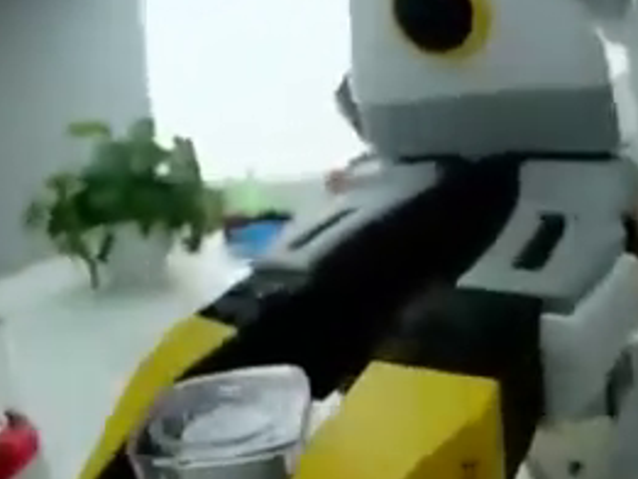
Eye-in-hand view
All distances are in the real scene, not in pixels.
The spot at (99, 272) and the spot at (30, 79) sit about 86.6 in from each other.
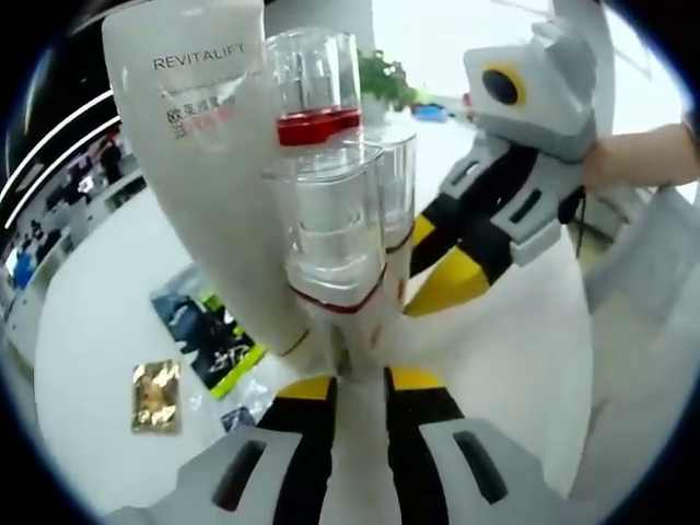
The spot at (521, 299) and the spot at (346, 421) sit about 6.4 in from each other.
